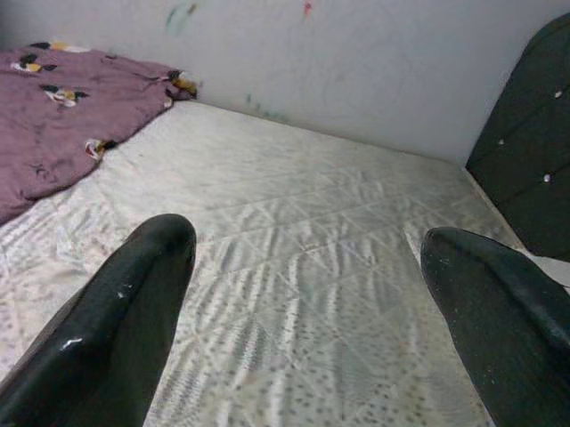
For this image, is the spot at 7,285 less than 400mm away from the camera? nope
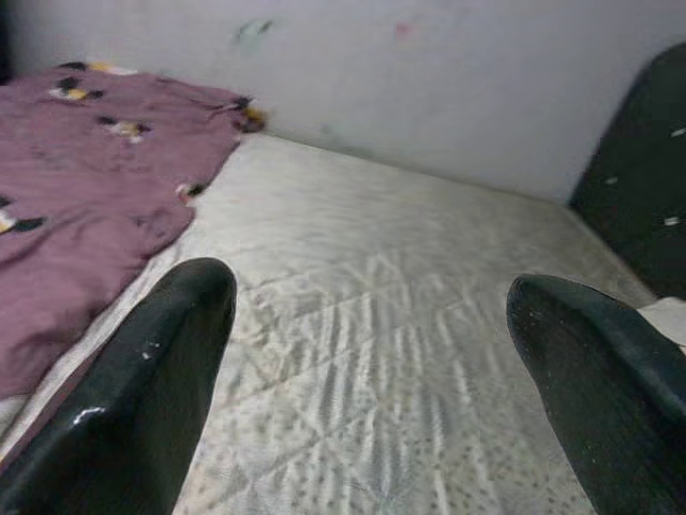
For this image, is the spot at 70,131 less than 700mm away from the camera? nope
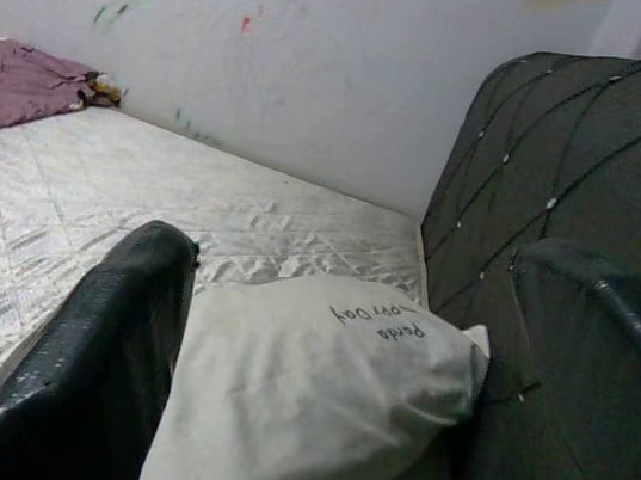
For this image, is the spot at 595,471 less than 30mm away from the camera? nope
